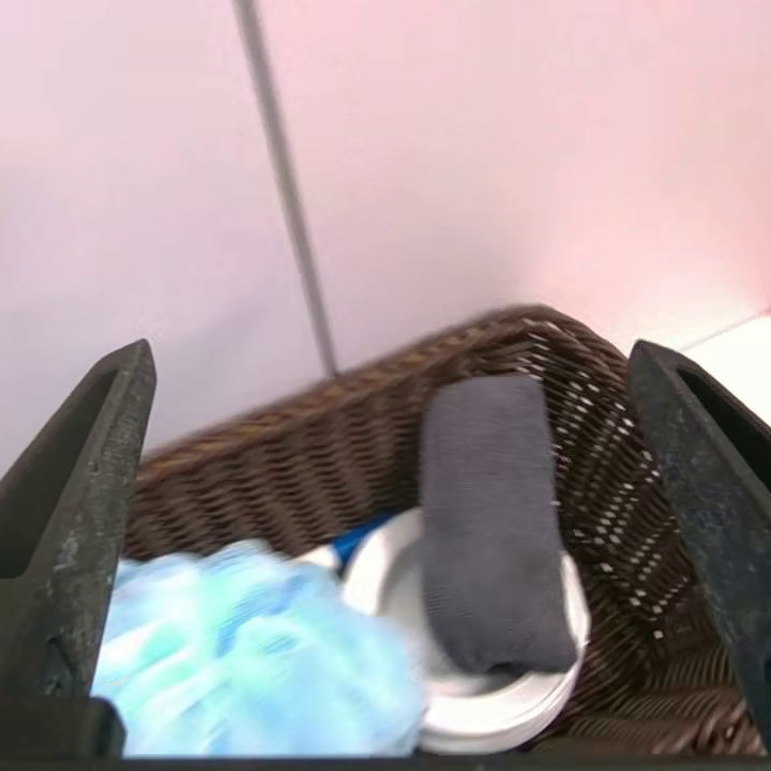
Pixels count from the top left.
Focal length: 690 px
Query: left or right: which way does the basket @ (295, 472) go to reach the dark grey roll?
Result: right
Query: Is the dark grey roll less broad than 3cm? Reply YES or NO.
Result: NO
